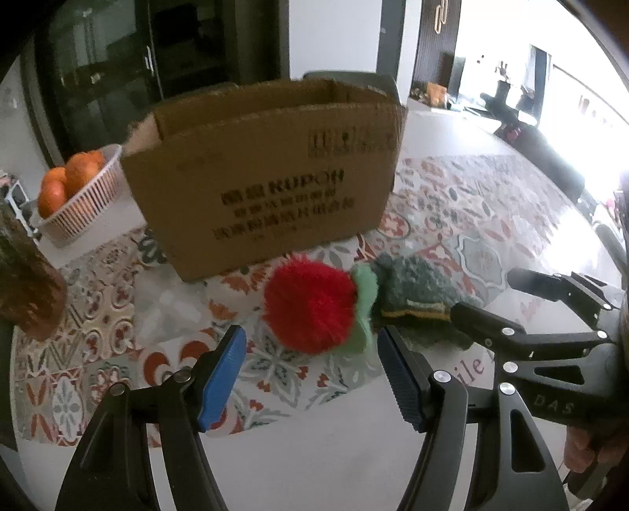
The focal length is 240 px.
Regardless of distance from the camera, which is larger, the cardboard box at 239,176 or the red pompom toy? -> The cardboard box
Direction in the image for moving the cardboard box at 239,176 to the red pompom toy? Answer up or down. -> Down
